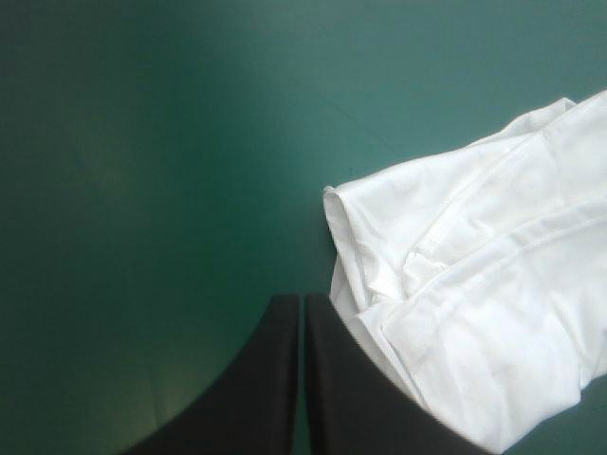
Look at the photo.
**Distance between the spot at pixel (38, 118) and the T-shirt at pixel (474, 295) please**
It's about 38.4 cm.

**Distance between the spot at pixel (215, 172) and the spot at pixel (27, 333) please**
It's about 19.2 cm.

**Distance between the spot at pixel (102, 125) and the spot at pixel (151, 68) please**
It's about 6.5 cm.

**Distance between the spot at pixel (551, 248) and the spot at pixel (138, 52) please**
It's about 36.9 cm.

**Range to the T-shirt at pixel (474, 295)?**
Its depth is about 31.2 cm.

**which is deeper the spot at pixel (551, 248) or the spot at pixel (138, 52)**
Looks like the spot at pixel (138, 52).

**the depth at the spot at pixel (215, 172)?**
Estimated at 38.6 cm.

